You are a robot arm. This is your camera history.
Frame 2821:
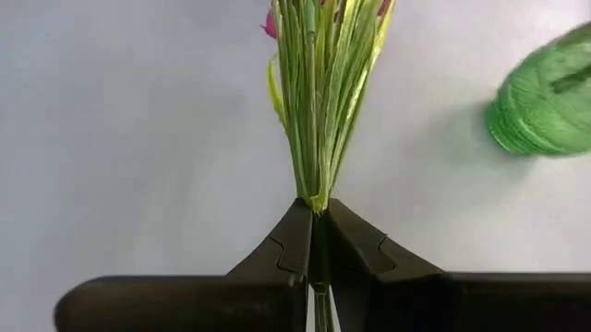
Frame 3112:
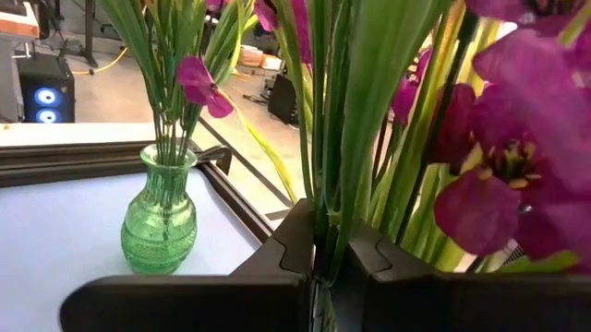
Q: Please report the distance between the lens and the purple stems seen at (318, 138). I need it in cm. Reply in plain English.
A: About 8.2 cm from the camera.
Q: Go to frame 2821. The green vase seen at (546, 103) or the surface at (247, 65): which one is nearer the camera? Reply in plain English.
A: The green vase seen at (546, 103), it seems.
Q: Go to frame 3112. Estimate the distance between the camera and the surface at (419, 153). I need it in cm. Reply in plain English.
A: That's 9.9 cm.
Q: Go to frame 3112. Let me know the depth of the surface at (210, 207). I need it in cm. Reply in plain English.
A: Approximately 44.1 cm.
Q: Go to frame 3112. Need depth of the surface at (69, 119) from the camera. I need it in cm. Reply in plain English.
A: I'd say 165.4 cm.
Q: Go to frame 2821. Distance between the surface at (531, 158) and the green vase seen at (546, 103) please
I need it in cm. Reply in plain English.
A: I get 6.2 cm.
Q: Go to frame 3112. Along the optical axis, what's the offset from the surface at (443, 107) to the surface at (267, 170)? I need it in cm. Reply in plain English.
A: By about 229.1 cm.
